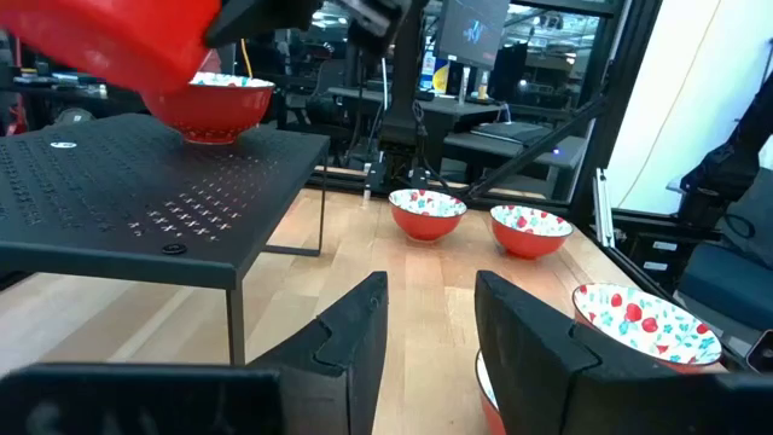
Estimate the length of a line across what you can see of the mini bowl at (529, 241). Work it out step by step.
True size ≈ 9.9 cm
Edge pixels: (492, 225), (564, 241)
Size in pixels = √((564 − 492)² + (241 − 225)²) = 74 px
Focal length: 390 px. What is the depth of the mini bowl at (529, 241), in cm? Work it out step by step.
Depth = focal length × true size ÷ size in pixels = 390 × 9.9 ÷ 74 = 52.2 cm
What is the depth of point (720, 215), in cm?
65.5
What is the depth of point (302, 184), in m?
0.301
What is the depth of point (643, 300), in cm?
36.4
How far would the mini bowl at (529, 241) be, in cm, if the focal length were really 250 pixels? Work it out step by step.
Depth = focal length × true size ÷ size in pixels = 250 × 9.9 ÷ 74 = 33.4 cm
